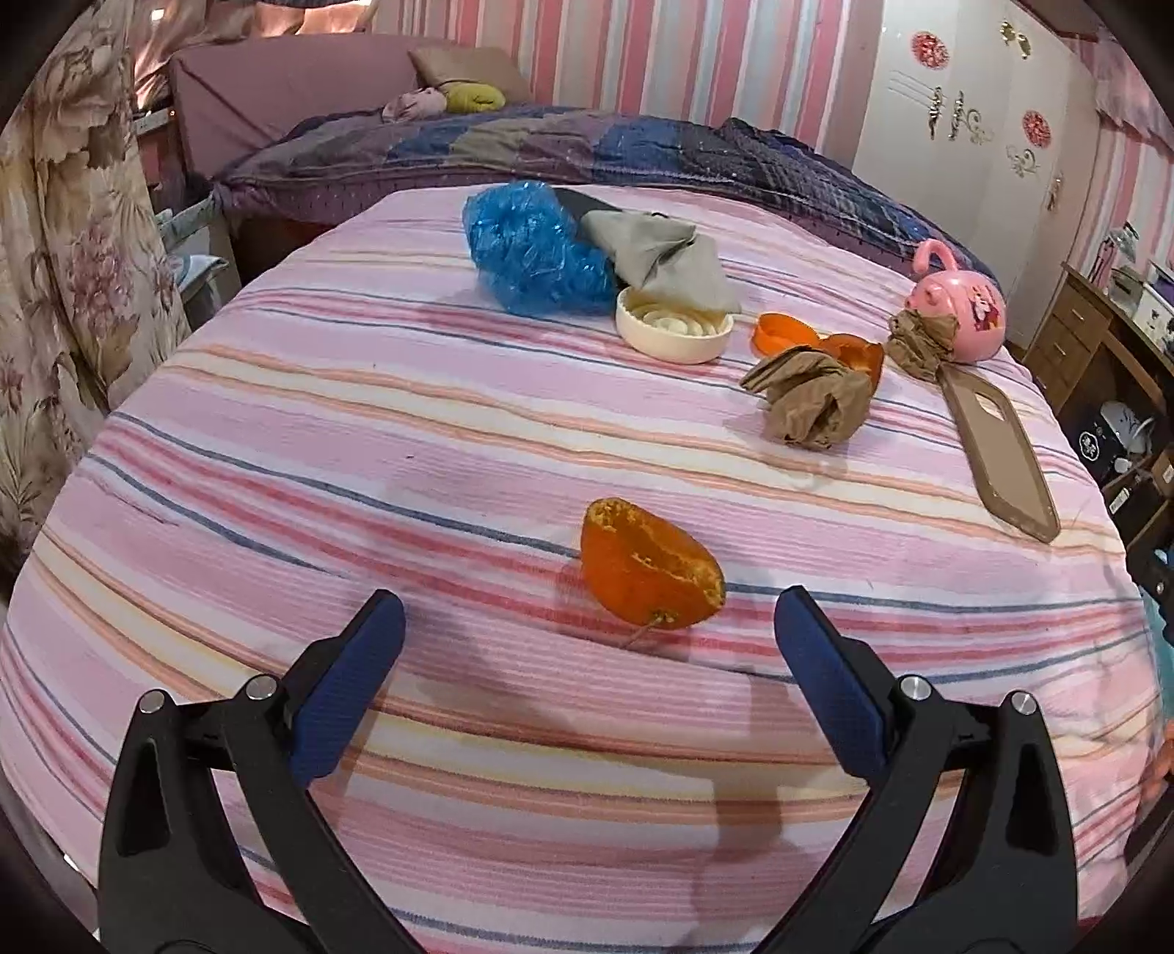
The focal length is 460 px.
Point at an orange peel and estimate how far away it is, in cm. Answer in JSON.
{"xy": [650, 569], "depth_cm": 10.9}
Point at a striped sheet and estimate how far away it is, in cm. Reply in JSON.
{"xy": [367, 456], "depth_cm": 15.3}
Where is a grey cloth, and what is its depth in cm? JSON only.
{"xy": [668, 257], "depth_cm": 23.3}
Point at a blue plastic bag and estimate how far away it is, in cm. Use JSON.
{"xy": [529, 250], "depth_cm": 20.0}
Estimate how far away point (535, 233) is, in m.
0.199
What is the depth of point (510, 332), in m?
0.217
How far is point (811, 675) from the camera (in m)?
0.087
